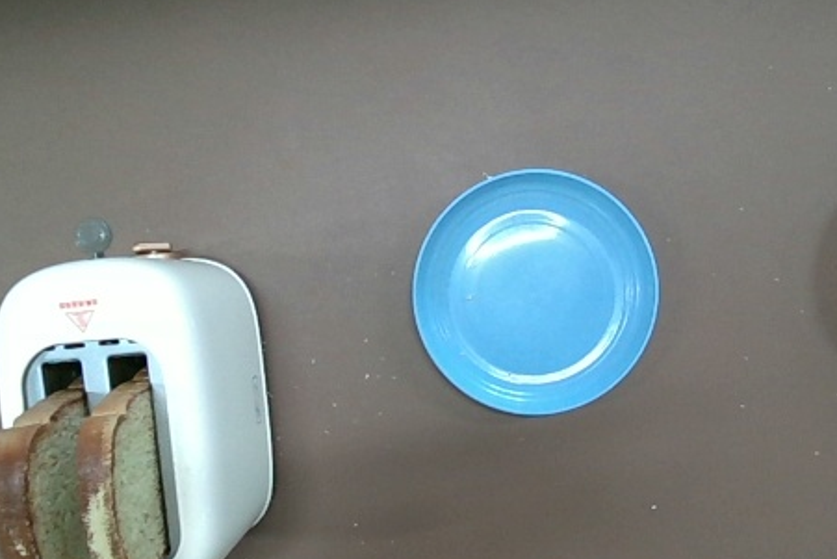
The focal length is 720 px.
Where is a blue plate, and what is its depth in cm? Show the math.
Position in the image: (537, 275)
Endpoints: (449, 379), (622, 205)
Apparent size = sqrt((622 - 449)^2 + (379 - 205)^2) = 245 px
Actual size ≈ 19.7 cm
Distance = focal length * actual size / apparent size = 720 * 19.7 / 245 = 57.9 cm
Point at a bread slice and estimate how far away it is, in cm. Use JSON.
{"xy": [34, 467], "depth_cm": 38.5}
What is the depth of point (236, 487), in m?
0.498
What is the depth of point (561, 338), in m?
0.599
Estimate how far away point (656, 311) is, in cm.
58.0
